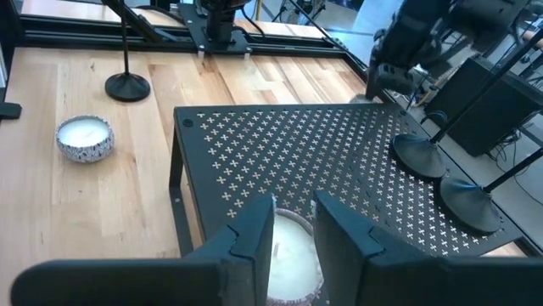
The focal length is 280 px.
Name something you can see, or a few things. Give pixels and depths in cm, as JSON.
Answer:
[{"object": "round patterned cup", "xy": [293, 256], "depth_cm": 17.2}]

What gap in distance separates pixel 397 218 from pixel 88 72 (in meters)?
0.517

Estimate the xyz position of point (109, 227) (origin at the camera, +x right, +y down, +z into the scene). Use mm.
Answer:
(-183, 82, 311)

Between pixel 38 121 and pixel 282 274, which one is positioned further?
pixel 38 121

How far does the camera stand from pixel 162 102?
18.42 inches

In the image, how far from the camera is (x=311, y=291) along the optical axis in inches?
6.15

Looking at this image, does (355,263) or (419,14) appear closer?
(355,263)

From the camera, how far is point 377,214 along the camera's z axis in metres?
0.254

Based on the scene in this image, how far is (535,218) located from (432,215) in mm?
2494

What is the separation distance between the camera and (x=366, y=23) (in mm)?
3928

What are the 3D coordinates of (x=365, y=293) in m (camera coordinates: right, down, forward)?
(0.023, 0.033, 0.065)

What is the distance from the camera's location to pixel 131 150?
388mm

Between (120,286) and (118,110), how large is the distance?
0.459 metres

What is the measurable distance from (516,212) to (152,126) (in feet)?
8.369

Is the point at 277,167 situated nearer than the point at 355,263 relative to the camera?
No

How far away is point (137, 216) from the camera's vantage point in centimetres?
32.9

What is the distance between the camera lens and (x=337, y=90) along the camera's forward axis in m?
0.662

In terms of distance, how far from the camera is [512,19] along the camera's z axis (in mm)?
328
